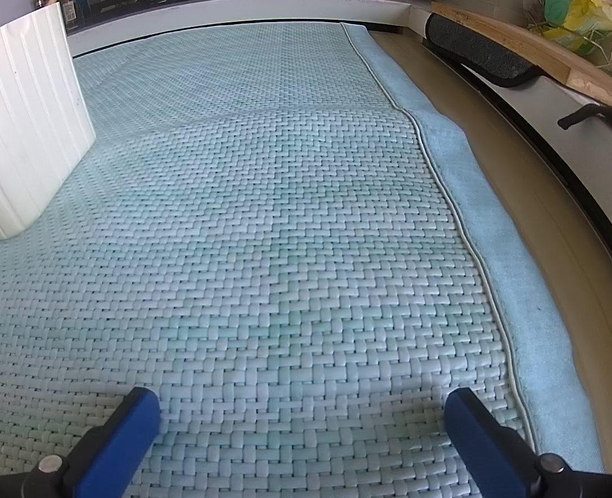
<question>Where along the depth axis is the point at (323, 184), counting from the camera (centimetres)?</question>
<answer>18.7</answer>
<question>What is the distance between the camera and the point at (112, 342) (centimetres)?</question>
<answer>11.9</answer>
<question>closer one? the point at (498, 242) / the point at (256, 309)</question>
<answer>point at (256, 309)</answer>
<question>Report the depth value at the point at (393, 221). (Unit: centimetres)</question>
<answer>17.0</answer>
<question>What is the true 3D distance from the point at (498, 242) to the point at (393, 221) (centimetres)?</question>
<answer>5.9</answer>
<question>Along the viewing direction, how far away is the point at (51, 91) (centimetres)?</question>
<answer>16.6</answer>
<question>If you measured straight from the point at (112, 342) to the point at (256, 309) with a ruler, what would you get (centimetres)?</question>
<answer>6.2</answer>
